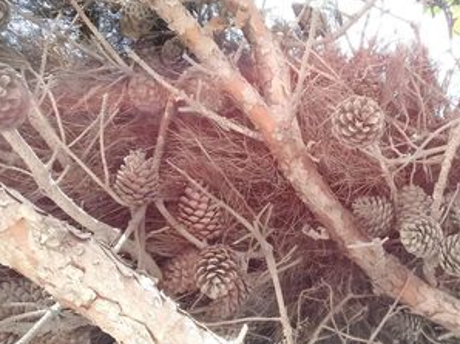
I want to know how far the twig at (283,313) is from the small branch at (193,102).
I get 21.1 cm.
